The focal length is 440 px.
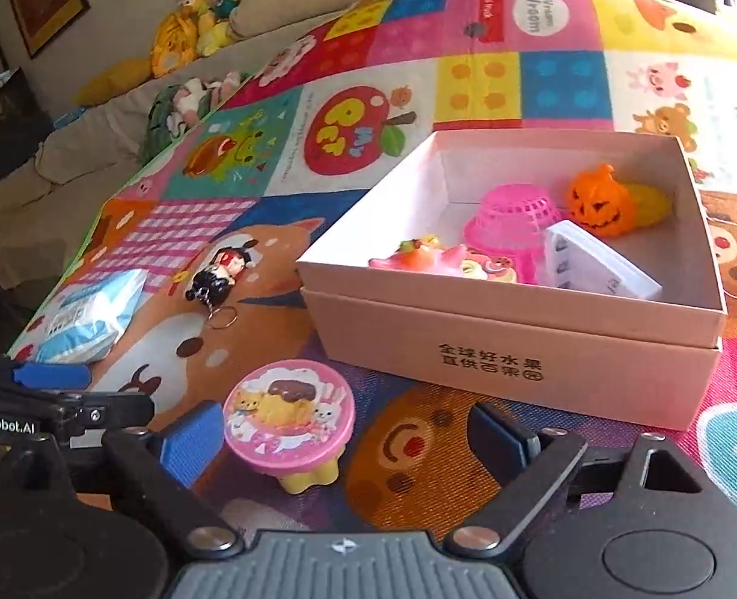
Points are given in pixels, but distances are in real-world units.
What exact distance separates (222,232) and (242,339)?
0.21 metres

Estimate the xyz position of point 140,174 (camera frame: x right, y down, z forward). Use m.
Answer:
(-0.375, -0.208, 0.656)

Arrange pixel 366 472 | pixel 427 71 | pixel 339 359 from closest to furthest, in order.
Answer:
pixel 366 472 → pixel 339 359 → pixel 427 71

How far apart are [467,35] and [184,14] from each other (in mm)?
1454

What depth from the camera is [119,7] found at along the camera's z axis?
1457 millimetres

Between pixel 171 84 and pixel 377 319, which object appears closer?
pixel 377 319

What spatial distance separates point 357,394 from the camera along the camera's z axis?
0.784 ft

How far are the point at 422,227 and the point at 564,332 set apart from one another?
0.639ft

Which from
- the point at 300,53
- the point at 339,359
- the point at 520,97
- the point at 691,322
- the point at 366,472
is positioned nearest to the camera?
the point at 691,322

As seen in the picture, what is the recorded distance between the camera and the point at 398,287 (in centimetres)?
19.9

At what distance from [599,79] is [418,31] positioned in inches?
9.77

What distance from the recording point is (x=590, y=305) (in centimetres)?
15.5

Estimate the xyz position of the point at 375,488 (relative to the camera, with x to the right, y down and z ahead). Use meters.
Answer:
(0.004, 0.084, 0.189)

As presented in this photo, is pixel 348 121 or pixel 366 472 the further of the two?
pixel 348 121

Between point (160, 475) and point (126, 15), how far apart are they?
7.099 ft

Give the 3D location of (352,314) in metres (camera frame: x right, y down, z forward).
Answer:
(-0.008, 0.007, 0.223)

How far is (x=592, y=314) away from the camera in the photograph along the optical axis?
0.16 metres

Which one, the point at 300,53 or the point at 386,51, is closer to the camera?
the point at 386,51

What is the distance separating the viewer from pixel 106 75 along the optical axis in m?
1.47

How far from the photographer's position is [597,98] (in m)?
0.39

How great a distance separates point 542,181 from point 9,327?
89.10 inches

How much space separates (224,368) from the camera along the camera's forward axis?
0.28 metres

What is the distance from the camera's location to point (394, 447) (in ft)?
0.67
